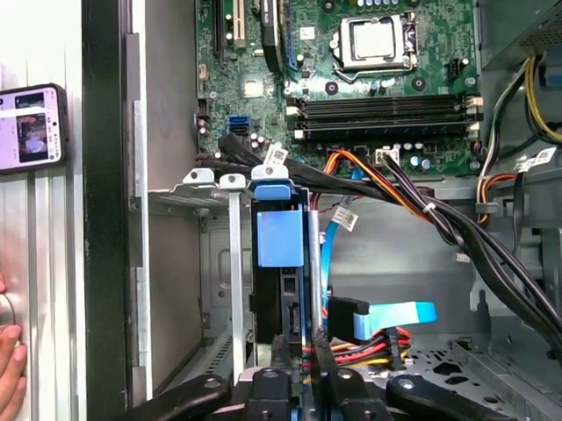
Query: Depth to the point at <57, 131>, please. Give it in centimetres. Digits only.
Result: 32.3
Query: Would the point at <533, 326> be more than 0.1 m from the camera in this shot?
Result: Yes.
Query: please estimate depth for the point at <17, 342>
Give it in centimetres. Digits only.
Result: 33.4
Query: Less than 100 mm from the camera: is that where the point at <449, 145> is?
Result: No.
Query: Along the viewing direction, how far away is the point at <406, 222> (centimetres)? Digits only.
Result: 31.3
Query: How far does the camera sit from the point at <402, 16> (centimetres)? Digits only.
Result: 29.8
